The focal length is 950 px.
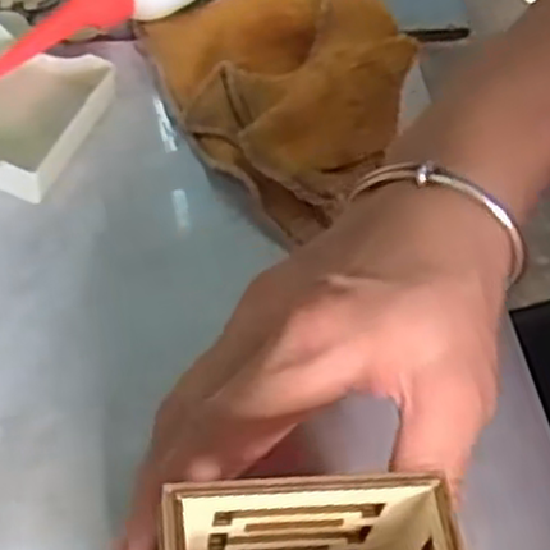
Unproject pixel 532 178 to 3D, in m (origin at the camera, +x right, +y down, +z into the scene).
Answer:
(0.077, -0.030, 0.298)

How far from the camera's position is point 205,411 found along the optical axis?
0.26 m

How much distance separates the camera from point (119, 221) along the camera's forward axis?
1.224ft

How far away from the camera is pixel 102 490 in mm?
305

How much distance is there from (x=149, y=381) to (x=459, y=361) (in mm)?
112

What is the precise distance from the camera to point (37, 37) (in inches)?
15.54

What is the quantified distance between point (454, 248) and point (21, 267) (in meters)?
0.17

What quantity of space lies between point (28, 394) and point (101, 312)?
0.138 ft

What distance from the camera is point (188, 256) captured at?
366mm

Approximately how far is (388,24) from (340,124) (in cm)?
5.6

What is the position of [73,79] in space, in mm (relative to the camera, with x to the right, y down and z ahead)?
(-88, -85, 402)

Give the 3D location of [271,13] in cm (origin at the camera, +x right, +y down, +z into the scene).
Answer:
(-0.1, -11.8, 42.1)

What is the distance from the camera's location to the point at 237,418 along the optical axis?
0.25 metres

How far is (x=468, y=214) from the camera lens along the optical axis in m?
0.28

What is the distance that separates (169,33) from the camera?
424 millimetres

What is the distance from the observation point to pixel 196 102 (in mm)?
395

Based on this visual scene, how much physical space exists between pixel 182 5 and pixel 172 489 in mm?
270
